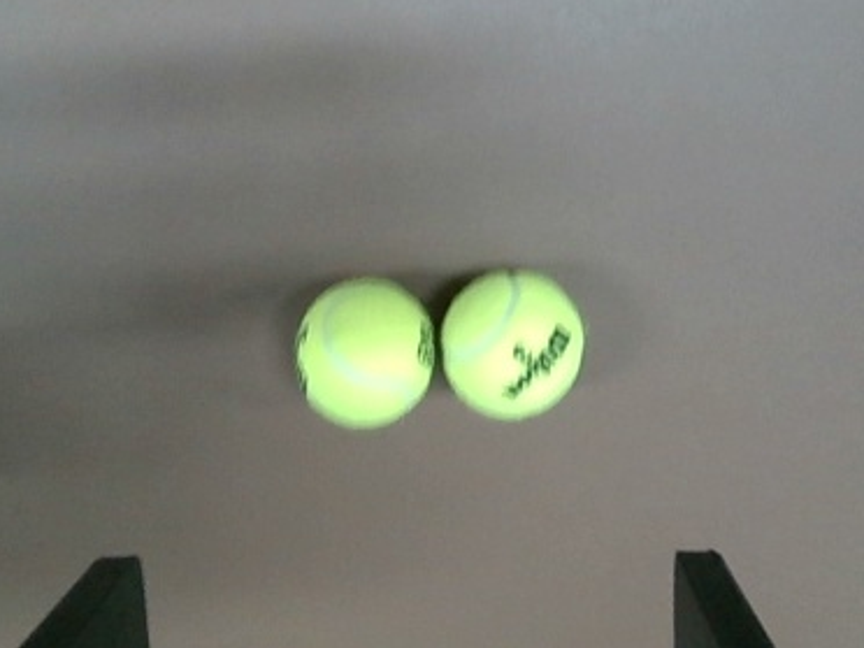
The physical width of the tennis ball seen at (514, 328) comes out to 6.5 cm.
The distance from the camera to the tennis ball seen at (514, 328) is 40.6 cm.
